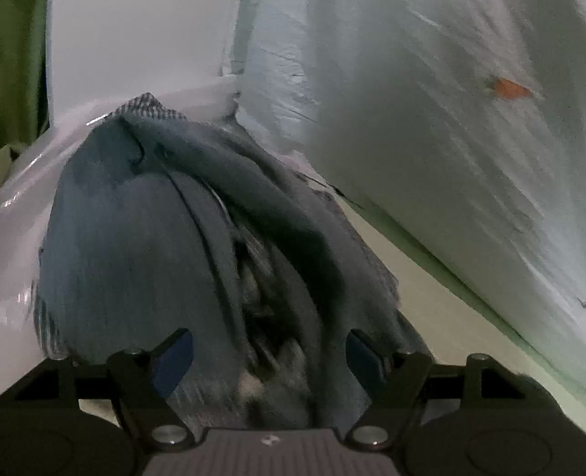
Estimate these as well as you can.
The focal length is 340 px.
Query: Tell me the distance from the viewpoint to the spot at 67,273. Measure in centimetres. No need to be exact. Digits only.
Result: 26
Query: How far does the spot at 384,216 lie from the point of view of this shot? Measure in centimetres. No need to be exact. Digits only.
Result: 56
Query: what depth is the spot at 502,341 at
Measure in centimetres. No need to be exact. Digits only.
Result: 48
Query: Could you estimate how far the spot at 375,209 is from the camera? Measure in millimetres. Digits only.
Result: 564
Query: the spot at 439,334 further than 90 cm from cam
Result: nope
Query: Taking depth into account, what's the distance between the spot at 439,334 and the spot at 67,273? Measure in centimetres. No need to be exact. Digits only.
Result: 46
